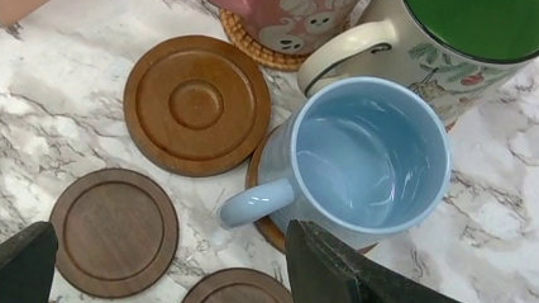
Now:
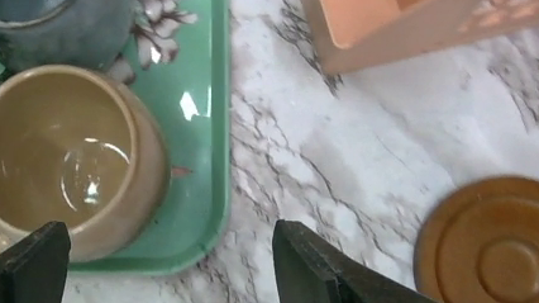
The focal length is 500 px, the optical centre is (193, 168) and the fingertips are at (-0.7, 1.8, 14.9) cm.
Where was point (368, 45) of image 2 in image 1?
out of view
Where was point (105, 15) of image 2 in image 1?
out of view
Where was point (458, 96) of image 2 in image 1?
[112, 3]
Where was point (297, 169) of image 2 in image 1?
[13, 105]
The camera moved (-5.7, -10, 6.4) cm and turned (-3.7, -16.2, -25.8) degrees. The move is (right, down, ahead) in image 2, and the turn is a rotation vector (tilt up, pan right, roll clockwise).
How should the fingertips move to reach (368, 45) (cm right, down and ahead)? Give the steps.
Same point in image 1: out of view, so can't triangulate
Depth by eye ≈ 28.9 cm
Right of the camera = (x - centre x) · depth / focal length = (368 - 193) · 28.9 / 500 = 10.1 cm
Down from the camera = (y - centre y) · depth / focal length = (45 - 168) · 28.9 / 500 = -7.1 cm
From the fingertips = (right, down, depth) - fingertips = (10.1, -7.1, 28.9) - (-0.7, 1.8, 14.9) = (10.8, -8.9, 14.0) cm
Between the fingers? no
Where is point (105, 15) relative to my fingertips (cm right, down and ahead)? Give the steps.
Same point in image 1: out of view, so can't triangulate
Depth by eye ≈ 27.8 cm
Right of the camera = (x - centre x) · depth / focal length = (105 - 193) · 27.8 / 500 = -4.9 cm
Down from the camera = (y - centre y) · depth / focal length = (15 - 168) · 27.8 / 500 = -8.5 cm
From the fingertips = (right, down, depth) - fingertips = (-4.9, -8.5, 27.8) - (-0.7, 1.8, 14.9) = (-4.2, -10.3, 12.9) cm
Between the fingers? no
